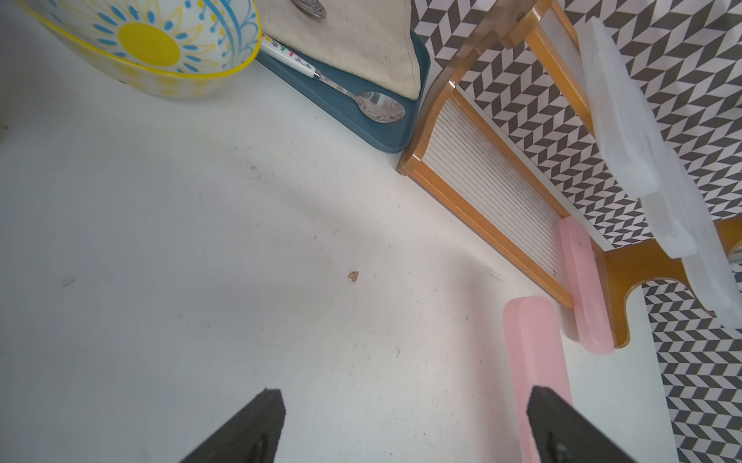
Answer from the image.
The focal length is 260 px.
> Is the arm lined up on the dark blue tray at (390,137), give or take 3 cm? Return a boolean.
false
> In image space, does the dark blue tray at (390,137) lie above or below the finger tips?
above
